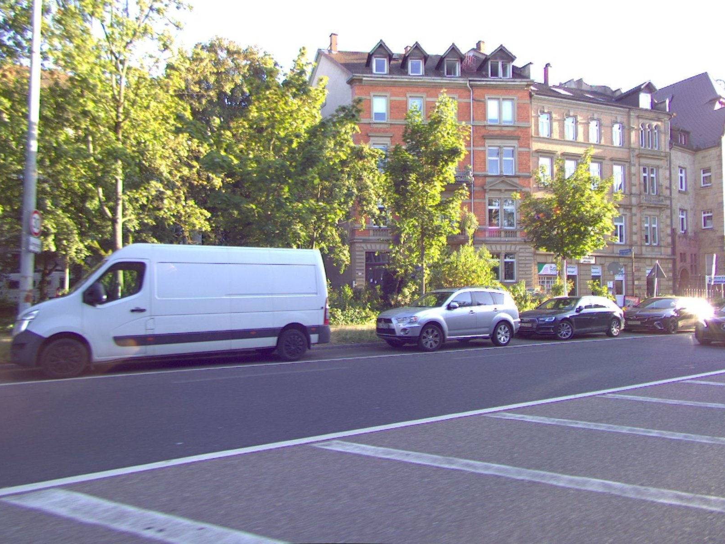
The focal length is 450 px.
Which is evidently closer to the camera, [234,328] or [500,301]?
[234,328]

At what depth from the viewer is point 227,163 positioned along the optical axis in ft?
36.5

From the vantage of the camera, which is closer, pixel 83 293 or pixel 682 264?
pixel 83 293

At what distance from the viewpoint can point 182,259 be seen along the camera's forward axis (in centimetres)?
875

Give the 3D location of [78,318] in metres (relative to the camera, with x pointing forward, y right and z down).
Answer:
(7.65, -5.02, 0.80)

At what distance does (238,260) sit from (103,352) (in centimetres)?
302

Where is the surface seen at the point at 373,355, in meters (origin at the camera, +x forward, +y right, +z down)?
(10.04, 0.24, 1.81)

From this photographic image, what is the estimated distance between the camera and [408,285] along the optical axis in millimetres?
19629

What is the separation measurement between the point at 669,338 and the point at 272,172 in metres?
13.1

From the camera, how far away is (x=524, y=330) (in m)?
16.4

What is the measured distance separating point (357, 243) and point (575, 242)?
15.5 metres

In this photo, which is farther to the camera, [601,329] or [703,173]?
[703,173]

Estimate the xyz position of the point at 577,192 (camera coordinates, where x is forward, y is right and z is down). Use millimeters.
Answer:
(18646, 8754, -3113)

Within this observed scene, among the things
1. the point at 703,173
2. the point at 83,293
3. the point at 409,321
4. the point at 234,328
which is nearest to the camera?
the point at 83,293

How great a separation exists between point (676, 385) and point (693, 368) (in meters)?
2.01

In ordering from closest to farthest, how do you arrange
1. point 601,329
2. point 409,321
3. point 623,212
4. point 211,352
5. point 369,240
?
point 211,352 → point 409,321 → point 601,329 → point 369,240 → point 623,212

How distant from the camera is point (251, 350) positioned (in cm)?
1105

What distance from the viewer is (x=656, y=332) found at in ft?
54.6

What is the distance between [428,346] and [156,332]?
671 cm

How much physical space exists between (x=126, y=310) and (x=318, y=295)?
4.00 metres

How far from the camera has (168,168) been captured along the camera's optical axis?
1534cm

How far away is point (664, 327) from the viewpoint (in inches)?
710

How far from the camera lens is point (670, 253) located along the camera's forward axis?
37731mm
